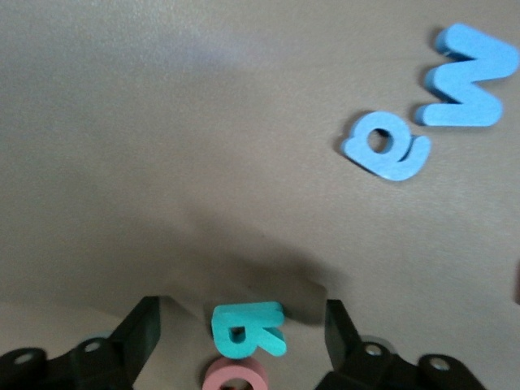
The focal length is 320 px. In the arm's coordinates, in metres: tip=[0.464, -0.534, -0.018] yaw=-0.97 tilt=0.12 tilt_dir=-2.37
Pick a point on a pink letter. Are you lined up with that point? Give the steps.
Pink letter: at (236, 374)
Spot straight below the gripper: (242, 317)
Error right in the picture ≈ -0.003 m
Error up in the picture ≈ -0.020 m
Picture right, in the arm's axes = (cos(yaw), sin(yaw)) = (cos(-0.97), sin(-0.97)) = (0.565, -0.825)
Picture up, in the arm's axes = (-sin(yaw), cos(yaw)) = (0.825, 0.565)
Move = error right × picture right + error up × picture up = -0.003 × (0.565, -0.825) + (-0.020) × (0.825, 0.565) = (-0.018, -0.009) m
Target = tip + move = (0.464, -0.534) + (-0.018, -0.009) = (0.446, -0.543) m
Distance to move = √((-0.018)² + (-0.009)²) = 0.02012 m
Lined up (within 0.02 m)? 0.02012 ≥ 0.02, so no
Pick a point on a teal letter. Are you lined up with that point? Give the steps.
Teal letter: at (243, 329)
Spot straight below the gripper: (242, 317)
Error right in the picture ≈ 0.001 m
Error up in the picture ≈ 0.002 m
Picture right, in the arm's axes = (cos(yaw), sin(yaw)) = (cos(-0.97), sin(-0.97)) = (0.565, -0.825)
Picture up, in the arm's axes = (-sin(yaw), cos(yaw)) = (0.825, 0.565)
Move = error right × picture right + error up × picture up = 0.001 × (0.565, -0.825) + 0.002 × (0.825, 0.565) = (0.002, 0.000) m
Target = tip + move = (0.464, -0.534) + (0.002, 0.000) = (0.466, -0.534) m
Distance to move = √(0.002² + 0.000²) = 0.002 m
Lined up (within 0.02 m)? 0.002 < 0.02, so yes
